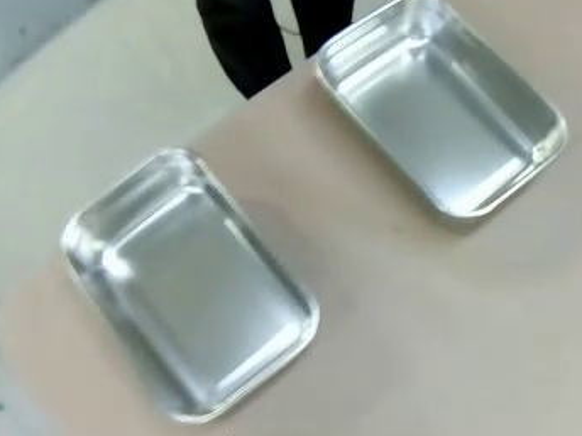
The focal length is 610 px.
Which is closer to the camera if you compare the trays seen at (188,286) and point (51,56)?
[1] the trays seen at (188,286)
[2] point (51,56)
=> [1] the trays seen at (188,286)
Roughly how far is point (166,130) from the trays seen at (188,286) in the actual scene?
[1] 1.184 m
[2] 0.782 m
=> [1] 1.184 m
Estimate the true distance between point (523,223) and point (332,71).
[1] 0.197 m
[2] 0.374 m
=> [1] 0.197 m
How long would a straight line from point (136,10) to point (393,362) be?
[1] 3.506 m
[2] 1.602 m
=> [2] 1.602 m
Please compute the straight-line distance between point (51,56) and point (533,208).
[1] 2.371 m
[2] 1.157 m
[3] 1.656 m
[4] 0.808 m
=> [3] 1.656 m
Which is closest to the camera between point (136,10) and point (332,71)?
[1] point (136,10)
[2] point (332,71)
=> [2] point (332,71)
